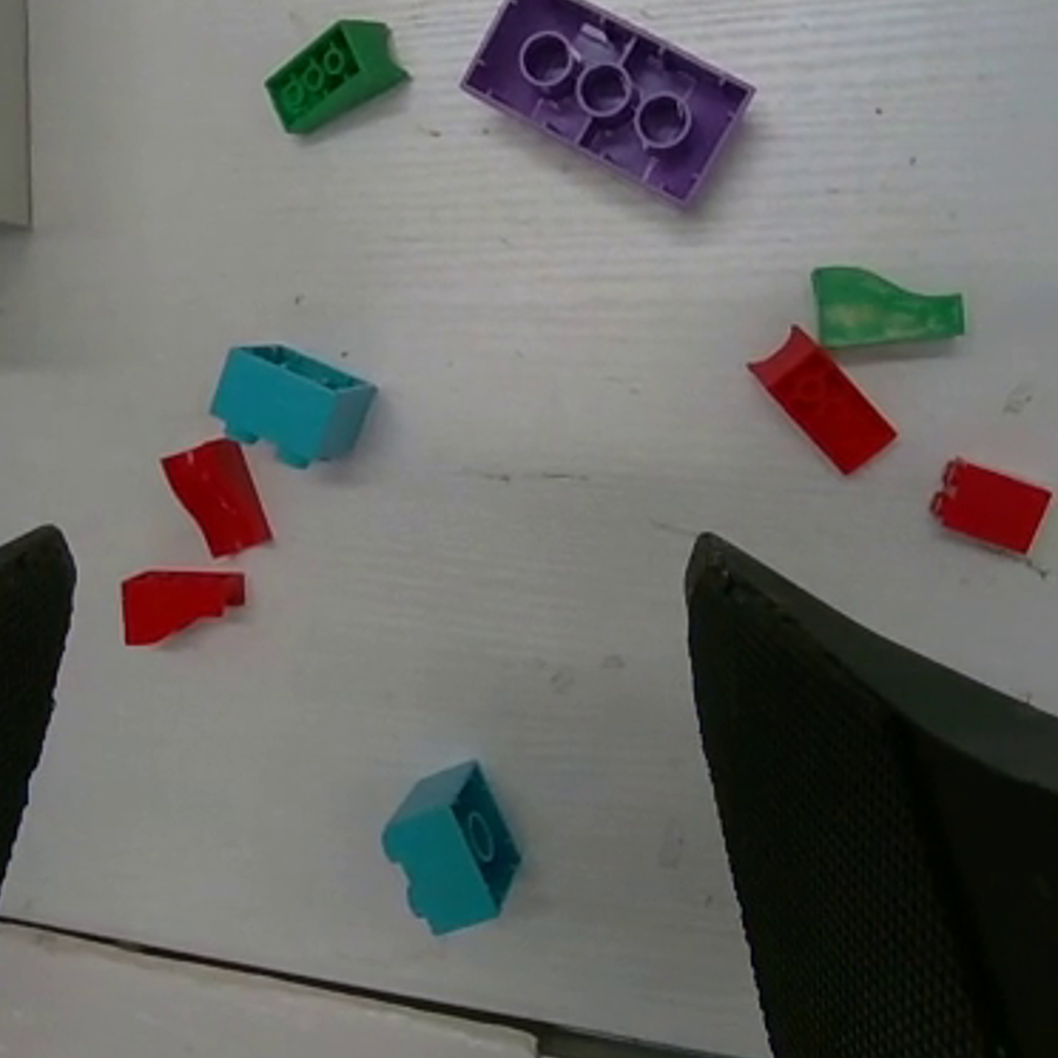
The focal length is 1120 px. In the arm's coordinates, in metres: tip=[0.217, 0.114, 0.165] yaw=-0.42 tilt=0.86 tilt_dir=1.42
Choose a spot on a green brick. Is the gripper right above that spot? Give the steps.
Green brick: pixel (348, 63)
Where the gripper would land: (567, 461)
Offset right in the picture ~ -0.056 m
Offset up in the picture ~ 0.103 m
Picture right, in the arm's axes = (cos(yaw), sin(yaw)) = (cos(-0.42), sin(-0.42)) = (0.913, -0.408)
Picture up, in the arm's axes = (-sin(yaw), cos(yaw)) = (0.408, 0.913)
Move = offset right * picture right + offset up * picture up = -0.056 * (0.913, -0.408) + 0.103 * (0.408, 0.913) = (-0.009, 0.117) m
New position = tip + move = (0.217, 0.114) + (-0.009, 0.117) = (0.208, 0.231) m
Length of the move = sqrt((-0.009)**2 + 0.117**2) = 0.117 m
Lined up (within 0.02 m)? 0.117 >= 0.02, so no
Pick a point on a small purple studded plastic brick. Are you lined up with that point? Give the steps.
Small purple studded plastic brick: pixel (564, 63)
Where the gripper would land: (567, 461)
Offset right in the picture ~ 0.000 m
Offset up in the picture ~ 0.100 m
Picture right, in the arm's axes = (cos(yaw), sin(yaw)) = (cos(-0.42), sin(-0.42)) = (0.913, -0.408)
Picture up, in the arm's axes = (-sin(yaw), cos(yaw)) = (0.408, 0.913)
Move = offset right * picture right + offset up * picture up = 0.000 * (0.913, -0.408) + 0.100 * (0.408, 0.913) = (0.041, 0.091) m
New position = tip + move = (0.217, 0.114) + (0.041, 0.091) = (0.258, 0.205) m
Length of the move = sqrt(0.041**2 + 0.091**2) = 0.100 m
Lined up (within 0.02 m)? 0.100 >= 0.02, so no
